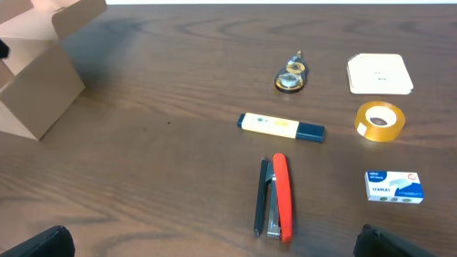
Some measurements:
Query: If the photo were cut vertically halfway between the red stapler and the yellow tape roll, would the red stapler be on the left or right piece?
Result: Left
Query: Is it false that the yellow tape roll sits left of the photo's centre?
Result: Yes
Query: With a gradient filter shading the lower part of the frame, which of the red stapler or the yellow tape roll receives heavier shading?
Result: The red stapler
